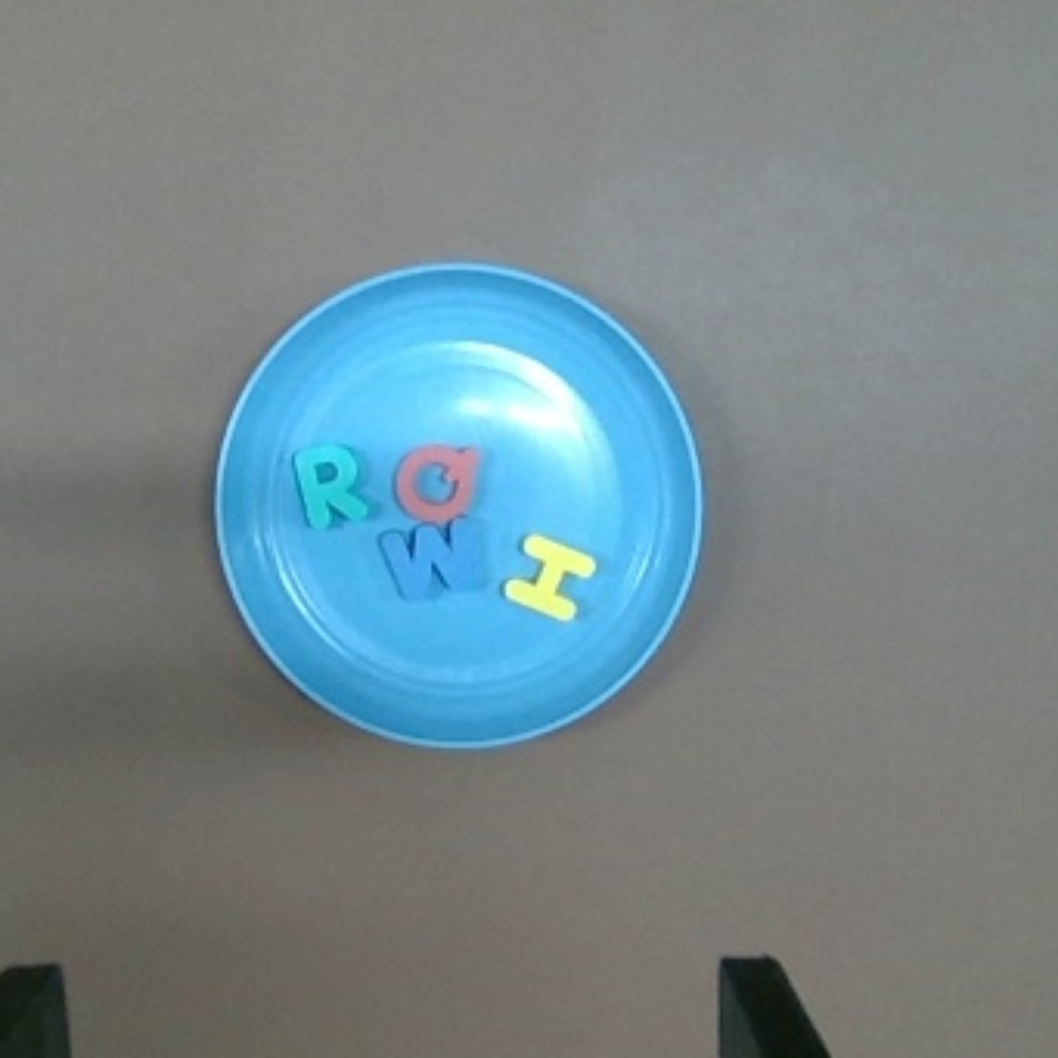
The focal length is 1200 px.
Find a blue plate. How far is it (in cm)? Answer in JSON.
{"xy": [457, 497], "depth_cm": 50.0}
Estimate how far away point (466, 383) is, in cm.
49.7
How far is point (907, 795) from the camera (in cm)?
52.1
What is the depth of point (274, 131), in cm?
49.3
